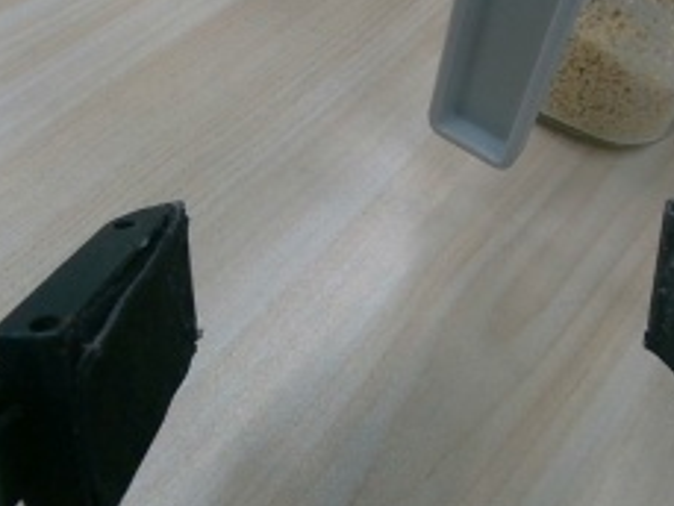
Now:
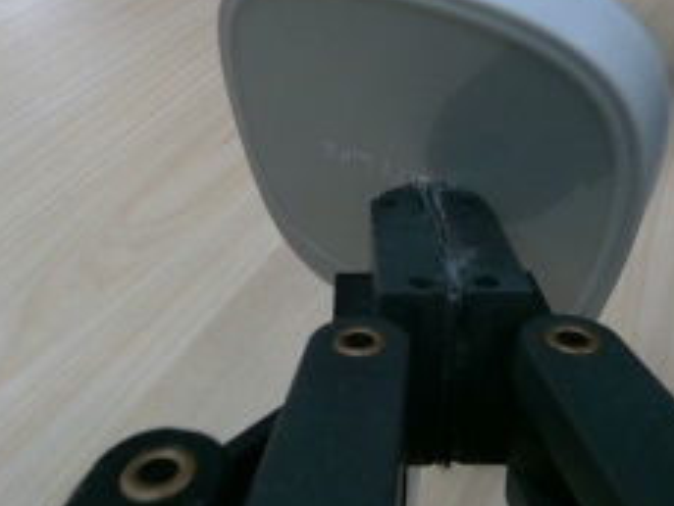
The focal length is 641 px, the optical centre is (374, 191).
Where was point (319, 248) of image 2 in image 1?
moved
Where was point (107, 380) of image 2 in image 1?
[140, 16]
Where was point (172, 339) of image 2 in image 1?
out of view
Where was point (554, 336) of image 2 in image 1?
on the gripper
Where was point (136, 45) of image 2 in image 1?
out of view
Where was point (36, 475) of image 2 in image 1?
[49, 92]
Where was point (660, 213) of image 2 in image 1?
out of view
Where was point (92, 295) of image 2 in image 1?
out of view
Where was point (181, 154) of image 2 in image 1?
out of view
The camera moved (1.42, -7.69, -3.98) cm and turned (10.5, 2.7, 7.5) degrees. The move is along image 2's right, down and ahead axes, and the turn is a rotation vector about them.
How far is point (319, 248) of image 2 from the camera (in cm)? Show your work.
Match in image 1: it moved, so can't triangulate
Estimated depth ≈ 12.7 cm
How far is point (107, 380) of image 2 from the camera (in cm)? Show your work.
Match in image 1: (140, 16)
Lens distortion: small
With the camera's turn undone = (140, 16) rotated by (-10.5, -2.7, -7.5) degrees = (99, 168)
Disparity in y = 168 - 380 = -212 px
Pixels from centre = 168 - 191 = -23 px
Depth = (focal length · move down - pixels from centre · move ahead) / disparity = (641 · (-7.69) - (-23) · (-3.98)) / (-212) = (-4929.29 - 91.54) / (-212) = -5020.83 / (-212) = 23.7 cm
